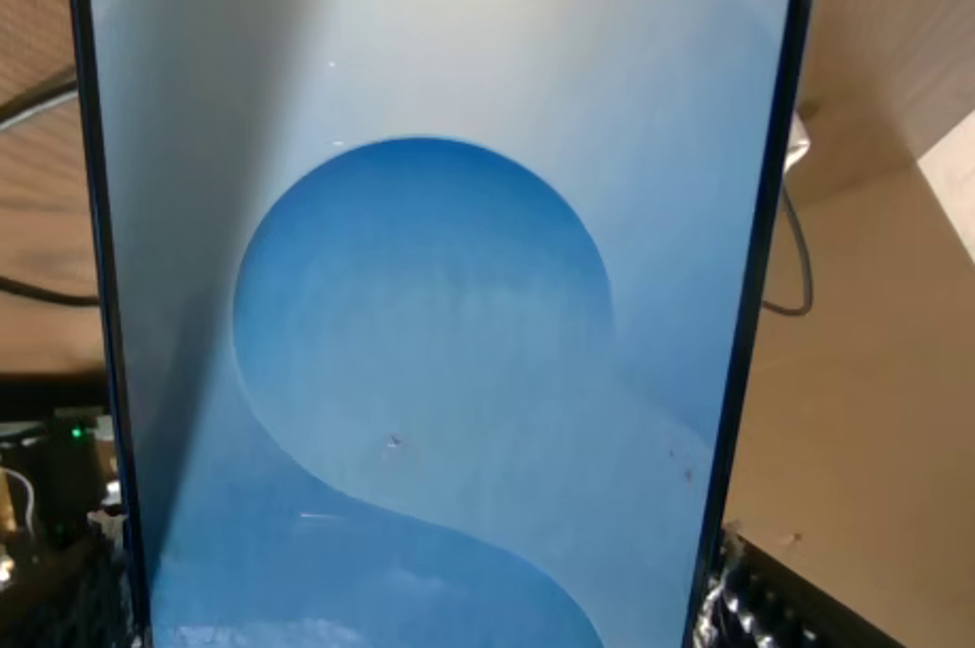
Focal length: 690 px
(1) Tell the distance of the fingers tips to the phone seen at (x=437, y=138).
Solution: 5.8 cm
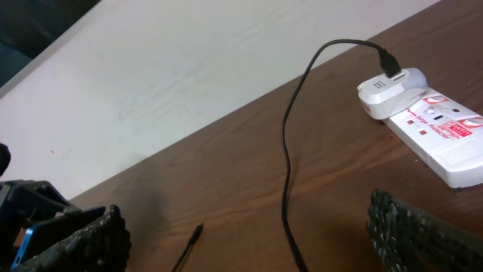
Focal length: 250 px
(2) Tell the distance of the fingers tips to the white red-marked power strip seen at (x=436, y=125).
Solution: 25.5 cm
